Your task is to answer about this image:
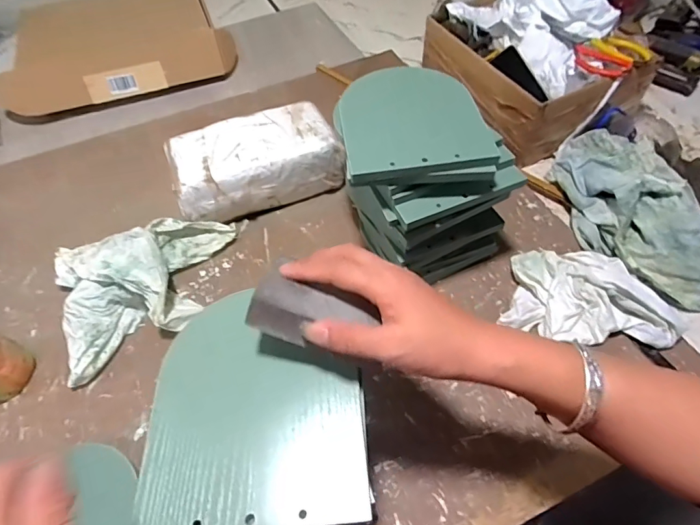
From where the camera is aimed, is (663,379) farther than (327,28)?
No

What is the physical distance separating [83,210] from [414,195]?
54.5 cm

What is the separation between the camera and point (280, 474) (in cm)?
27.9

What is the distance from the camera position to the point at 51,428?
50.4 cm

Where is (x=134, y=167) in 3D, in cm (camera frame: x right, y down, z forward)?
(-36.4, -16.1, 73.5)

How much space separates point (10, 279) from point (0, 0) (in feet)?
2.785

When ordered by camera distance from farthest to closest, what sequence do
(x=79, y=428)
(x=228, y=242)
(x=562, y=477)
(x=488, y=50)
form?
1. (x=488, y=50)
2. (x=228, y=242)
3. (x=79, y=428)
4. (x=562, y=477)

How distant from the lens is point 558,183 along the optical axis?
0.663m

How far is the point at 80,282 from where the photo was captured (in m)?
0.554

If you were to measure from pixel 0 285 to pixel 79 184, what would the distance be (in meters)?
0.205

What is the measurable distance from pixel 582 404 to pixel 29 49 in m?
0.994

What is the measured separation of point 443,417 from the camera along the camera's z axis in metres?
0.484

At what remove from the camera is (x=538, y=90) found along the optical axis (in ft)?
2.359

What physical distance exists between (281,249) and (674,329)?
502mm

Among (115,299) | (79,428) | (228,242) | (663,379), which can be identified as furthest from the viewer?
(228,242)

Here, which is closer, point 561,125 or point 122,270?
point 122,270

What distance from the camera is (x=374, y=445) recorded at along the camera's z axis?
47.4 centimetres

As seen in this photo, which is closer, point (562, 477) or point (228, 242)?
point (562, 477)

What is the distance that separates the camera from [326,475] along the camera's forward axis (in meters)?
0.277

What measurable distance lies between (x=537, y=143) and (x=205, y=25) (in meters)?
0.671

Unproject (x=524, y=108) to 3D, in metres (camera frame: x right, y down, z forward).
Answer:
(0.268, -0.237, 0.669)

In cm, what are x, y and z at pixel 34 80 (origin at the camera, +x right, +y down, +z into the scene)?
(-57.6, -33.1, 79.4)

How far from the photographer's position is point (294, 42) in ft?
3.264
